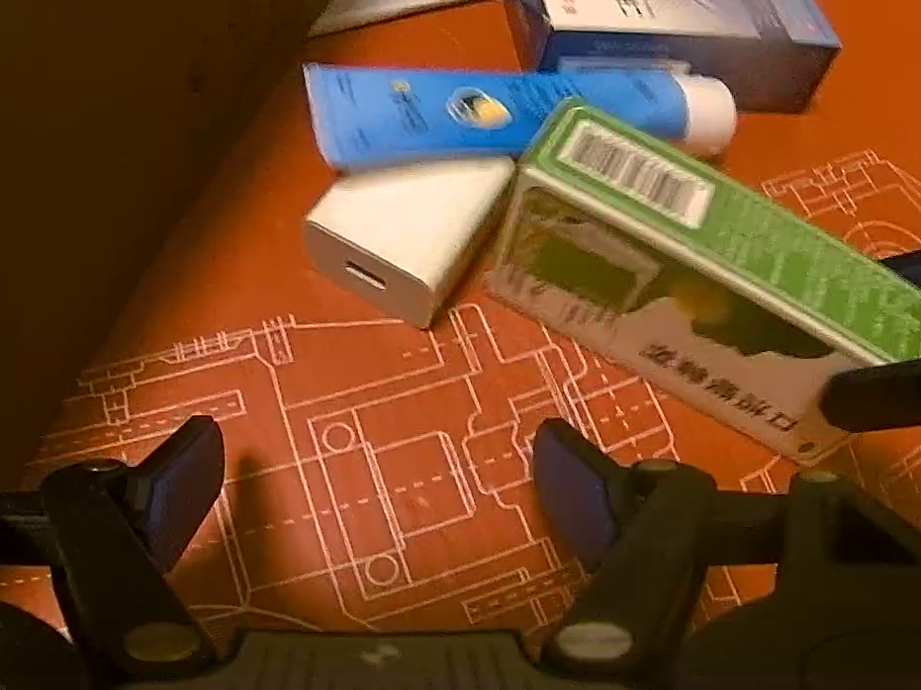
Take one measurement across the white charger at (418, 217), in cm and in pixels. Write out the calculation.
Physical size ≈ 4.0 cm
Edges: (349, 175), (475, 252)
Size in pixels = √((475 − 349)² + (252 − 175)²) = 148 px
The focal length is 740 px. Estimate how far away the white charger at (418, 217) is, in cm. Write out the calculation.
Distance = focal length × physical size / size in pixels = 740 × 4.0 / 148 = 20.0 cm
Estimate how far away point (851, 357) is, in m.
0.145
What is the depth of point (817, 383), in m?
0.157
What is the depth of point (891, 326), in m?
0.145
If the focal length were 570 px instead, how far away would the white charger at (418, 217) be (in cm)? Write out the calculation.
Distance = focal length × physical size / size in pixels = 570 × 4.0 / 148 = 15.4 cm
